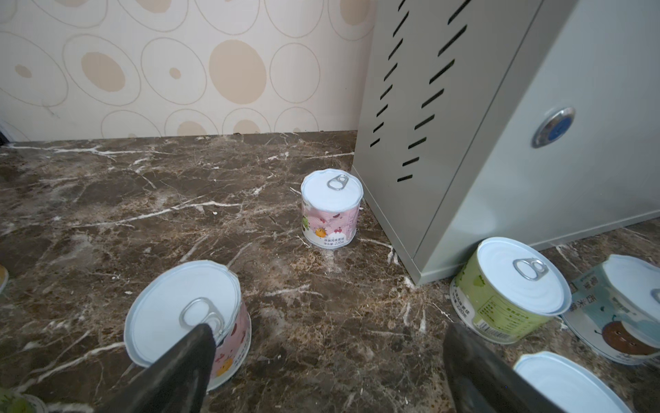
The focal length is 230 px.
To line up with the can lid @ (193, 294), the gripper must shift left.
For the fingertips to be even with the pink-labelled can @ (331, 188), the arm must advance 194 millimeters.
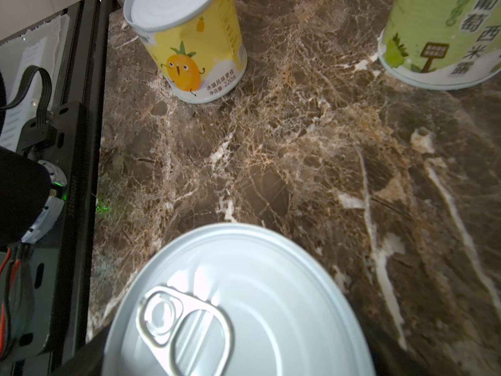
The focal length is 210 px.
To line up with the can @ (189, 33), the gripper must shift left.
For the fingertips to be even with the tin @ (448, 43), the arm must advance 71 millimeters.
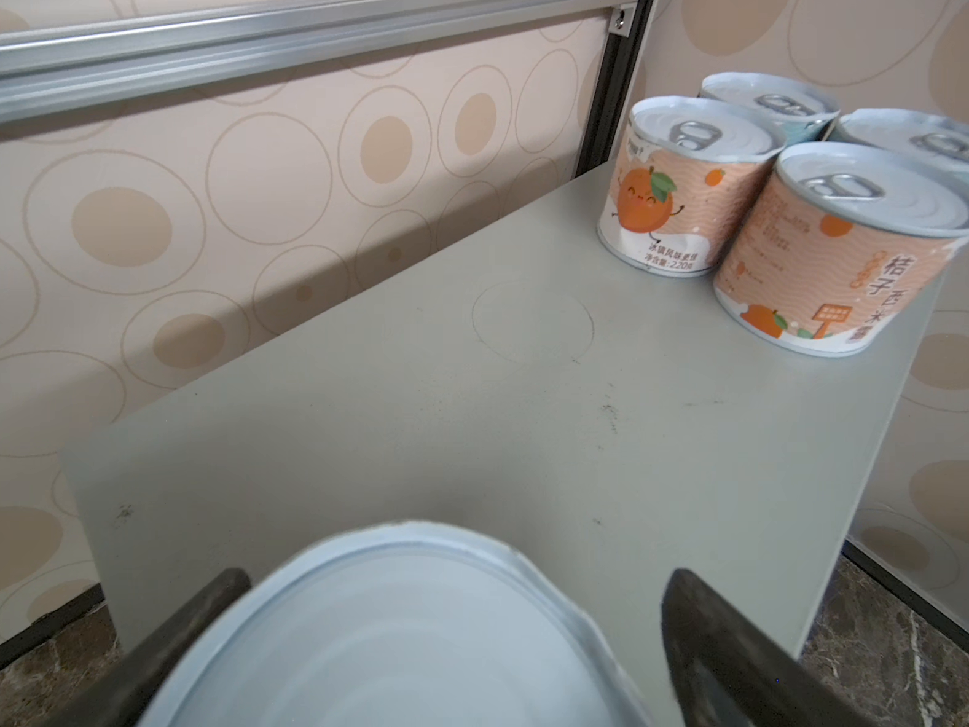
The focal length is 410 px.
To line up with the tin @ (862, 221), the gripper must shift right.
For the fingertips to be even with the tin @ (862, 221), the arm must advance 99 millimeters.
